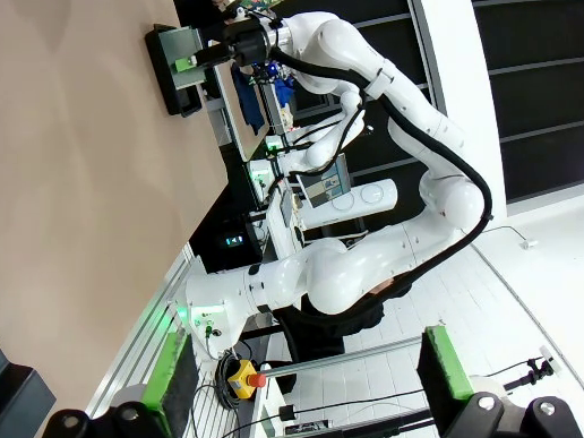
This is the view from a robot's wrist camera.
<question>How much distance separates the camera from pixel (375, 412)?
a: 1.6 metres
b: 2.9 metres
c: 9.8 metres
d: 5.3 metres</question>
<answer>b</answer>
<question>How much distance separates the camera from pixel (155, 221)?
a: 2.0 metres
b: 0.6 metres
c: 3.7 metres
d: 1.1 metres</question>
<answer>b</answer>
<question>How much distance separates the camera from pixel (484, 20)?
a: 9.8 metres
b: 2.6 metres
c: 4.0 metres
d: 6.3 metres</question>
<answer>c</answer>
